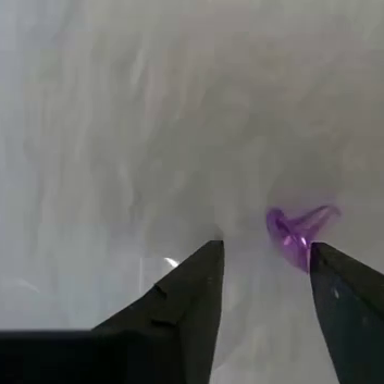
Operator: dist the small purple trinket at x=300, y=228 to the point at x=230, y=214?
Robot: Going straight from the small purple trinket at x=300, y=228 to the point at x=230, y=214 covers 2.4 centimetres.
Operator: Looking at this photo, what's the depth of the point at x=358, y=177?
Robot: The distance from the camera to the point at x=358, y=177 comes out to 10.5 centimetres.
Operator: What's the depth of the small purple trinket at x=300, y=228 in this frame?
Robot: Seen from the camera, the small purple trinket at x=300, y=228 lies at a depth of 10.9 centimetres.
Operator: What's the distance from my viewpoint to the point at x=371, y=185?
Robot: The depth of the point at x=371, y=185 is 10.6 centimetres.
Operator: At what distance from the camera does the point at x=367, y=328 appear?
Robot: The camera sees the point at x=367, y=328 at a depth of 6.6 centimetres.
